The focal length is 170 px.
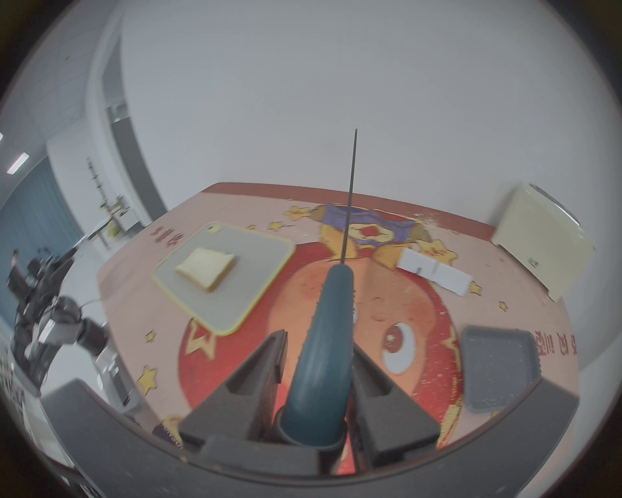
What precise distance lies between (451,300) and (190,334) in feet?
1.223

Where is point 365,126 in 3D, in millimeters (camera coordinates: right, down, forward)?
(132, -296, 339)

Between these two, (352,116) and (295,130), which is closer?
(352,116)

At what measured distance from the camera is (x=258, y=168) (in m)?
0.543

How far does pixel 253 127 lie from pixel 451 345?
27.00 inches

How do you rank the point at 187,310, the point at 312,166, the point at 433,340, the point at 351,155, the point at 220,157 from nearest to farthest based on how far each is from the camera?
the point at 433,340 < the point at 187,310 < the point at 351,155 < the point at 312,166 < the point at 220,157

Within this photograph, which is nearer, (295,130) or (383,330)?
(383,330)

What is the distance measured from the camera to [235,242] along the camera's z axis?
1.063 feet

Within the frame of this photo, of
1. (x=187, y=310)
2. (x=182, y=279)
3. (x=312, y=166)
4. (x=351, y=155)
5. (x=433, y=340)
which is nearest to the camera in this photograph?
(x=433, y=340)

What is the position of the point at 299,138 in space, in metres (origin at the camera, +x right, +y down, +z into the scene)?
(-0.033, -0.313, 0.424)

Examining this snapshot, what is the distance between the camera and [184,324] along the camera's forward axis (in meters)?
0.195

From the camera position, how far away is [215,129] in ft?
1.621

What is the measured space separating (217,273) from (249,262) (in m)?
0.056

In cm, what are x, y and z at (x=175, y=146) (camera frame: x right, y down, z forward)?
(-68.4, -52.3, 62.2)

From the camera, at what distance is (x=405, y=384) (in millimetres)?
133

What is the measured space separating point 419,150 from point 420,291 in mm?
328

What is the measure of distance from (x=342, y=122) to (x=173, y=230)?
53.4cm

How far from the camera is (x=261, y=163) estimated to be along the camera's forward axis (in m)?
0.525

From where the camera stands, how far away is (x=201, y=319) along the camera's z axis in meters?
0.200

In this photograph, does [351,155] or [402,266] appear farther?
[351,155]

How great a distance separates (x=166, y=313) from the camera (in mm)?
207

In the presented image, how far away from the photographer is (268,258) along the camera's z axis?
11.07 inches

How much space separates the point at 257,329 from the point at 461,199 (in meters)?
0.531
